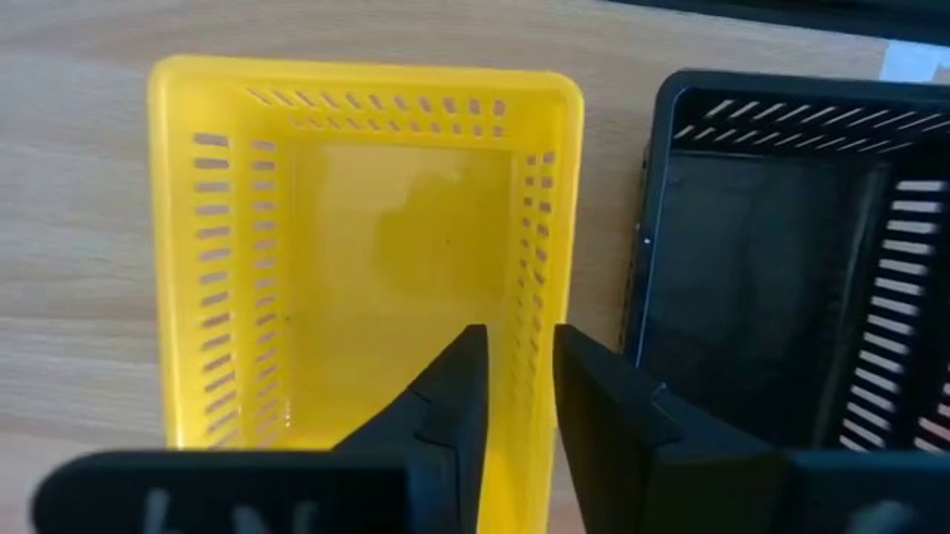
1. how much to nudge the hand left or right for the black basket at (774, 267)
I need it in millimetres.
105 mm to the right
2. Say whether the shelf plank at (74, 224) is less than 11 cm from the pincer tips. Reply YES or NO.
NO
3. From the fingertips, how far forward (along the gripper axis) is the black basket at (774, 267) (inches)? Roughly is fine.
3 in
